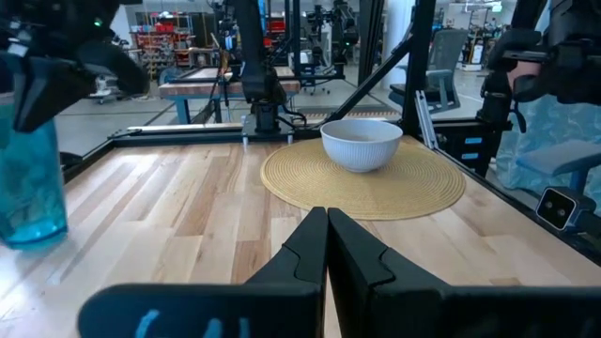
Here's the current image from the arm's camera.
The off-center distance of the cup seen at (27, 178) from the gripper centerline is 32.1 centimetres to the left.
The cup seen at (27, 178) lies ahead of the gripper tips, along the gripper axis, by 21.8 centimetres.
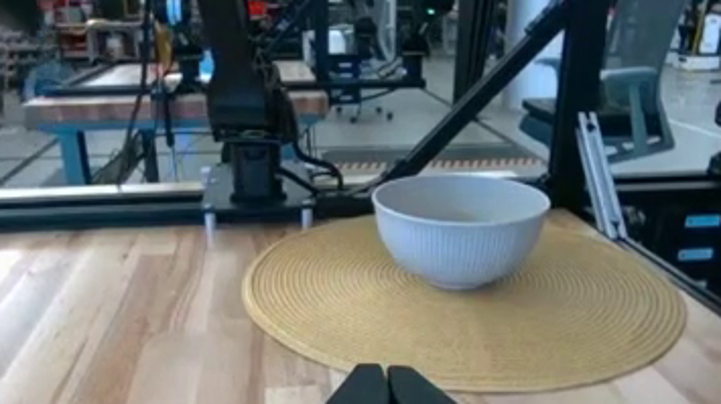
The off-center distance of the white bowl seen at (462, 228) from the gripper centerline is 8.8 centimetres to the right.
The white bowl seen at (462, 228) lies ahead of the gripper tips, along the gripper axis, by 40.2 centimetres.
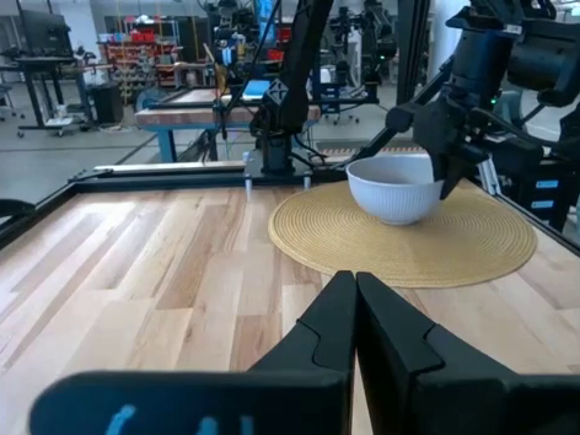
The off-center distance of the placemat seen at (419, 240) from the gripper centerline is 11.7 centimetres to the right.
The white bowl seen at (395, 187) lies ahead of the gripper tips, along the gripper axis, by 40.5 centimetres.
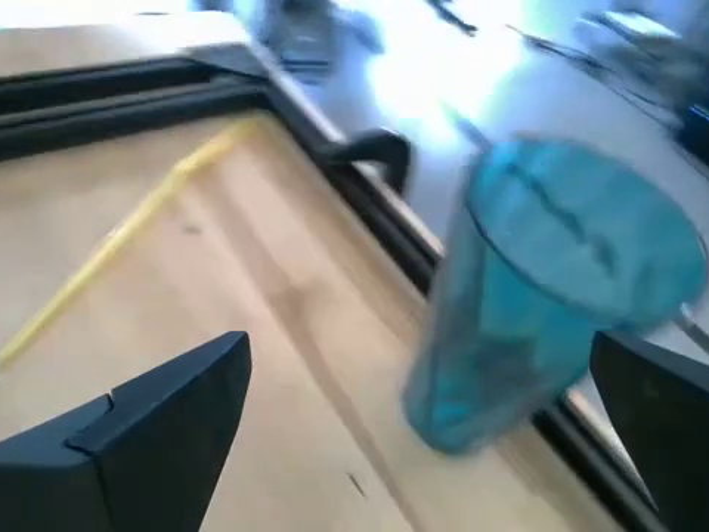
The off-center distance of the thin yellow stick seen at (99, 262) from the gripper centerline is 19.0 centimetres to the left.
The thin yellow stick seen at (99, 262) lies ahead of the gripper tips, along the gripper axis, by 18.4 centimetres.
